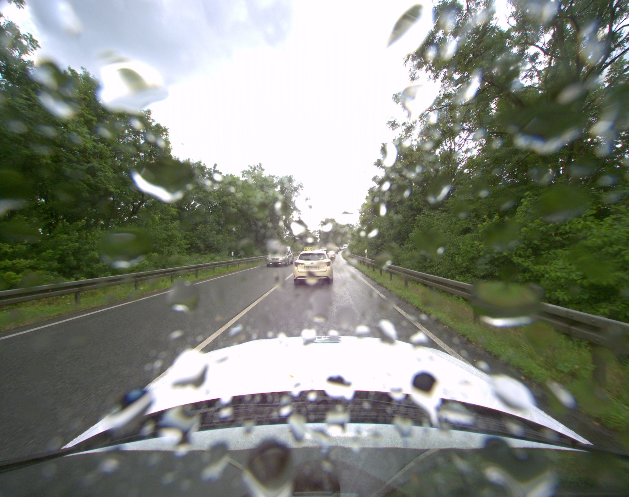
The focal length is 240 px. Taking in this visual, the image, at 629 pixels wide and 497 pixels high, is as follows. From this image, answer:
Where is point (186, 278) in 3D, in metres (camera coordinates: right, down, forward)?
(-6.64, 1.53, 11.78)

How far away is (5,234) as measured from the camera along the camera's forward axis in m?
7.73

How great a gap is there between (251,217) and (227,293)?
2175 cm

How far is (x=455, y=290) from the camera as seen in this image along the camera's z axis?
5.08m

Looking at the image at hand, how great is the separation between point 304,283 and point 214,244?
13.4 metres

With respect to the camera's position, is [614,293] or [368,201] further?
[368,201]

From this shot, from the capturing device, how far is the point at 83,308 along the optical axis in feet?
20.4

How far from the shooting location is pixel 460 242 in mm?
8358

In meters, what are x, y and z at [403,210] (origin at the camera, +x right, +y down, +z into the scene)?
(6.70, -2.83, 18.60)

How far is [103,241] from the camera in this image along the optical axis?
1097 cm

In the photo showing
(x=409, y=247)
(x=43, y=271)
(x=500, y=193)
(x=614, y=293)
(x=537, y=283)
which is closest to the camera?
(x=614, y=293)

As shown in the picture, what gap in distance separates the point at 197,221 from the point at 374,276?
19.0 m

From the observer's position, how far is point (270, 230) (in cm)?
3544

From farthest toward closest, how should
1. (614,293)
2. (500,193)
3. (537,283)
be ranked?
(500,193) → (537,283) → (614,293)

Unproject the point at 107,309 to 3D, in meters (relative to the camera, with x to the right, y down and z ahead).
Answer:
(-5.54, 1.62, 6.15)

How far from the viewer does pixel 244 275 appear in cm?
1355

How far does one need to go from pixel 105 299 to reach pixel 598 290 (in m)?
11.9

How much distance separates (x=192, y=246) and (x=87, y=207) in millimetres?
9526

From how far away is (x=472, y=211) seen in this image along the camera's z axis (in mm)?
10315

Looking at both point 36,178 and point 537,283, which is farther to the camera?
point 36,178

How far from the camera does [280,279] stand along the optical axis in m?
11.9

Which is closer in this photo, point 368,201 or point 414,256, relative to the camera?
point 414,256

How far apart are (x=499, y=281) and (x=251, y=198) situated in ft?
78.3
